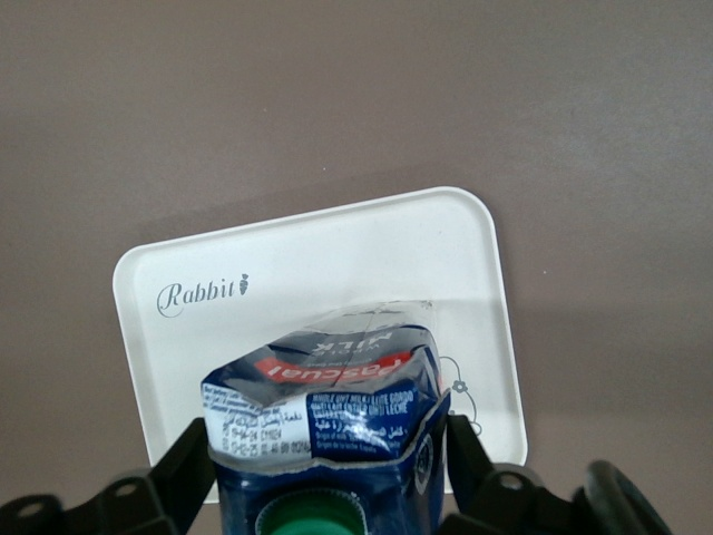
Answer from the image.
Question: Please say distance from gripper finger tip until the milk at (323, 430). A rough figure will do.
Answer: 2 in

